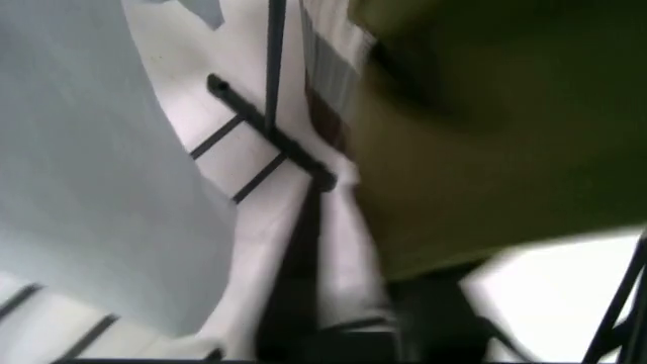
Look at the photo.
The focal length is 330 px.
What depth does the camera see the spot at (255, 81) at, in cm?

85.8 cm.

depth from camera for the spot at (247, 259)
Report lengths in cm.

69.6 cm.

Which lies at a shorter distance from the camera: the spot at (244, 38) or the spot at (540, 306)?

The spot at (540, 306).

quick q: the spot at (563, 308) under 200 cm from the cam? Yes or no?

Yes.

Checking: how far is the spot at (583, 335) from my camera right now, in cm?

75.8 cm.

In this picture, how far from the camera is the spot at (571, 344), in cm?

75.0 cm.

What's the length of the vector from the spot at (583, 335) to the spot at (247, 259), in cm?

79.7 cm.

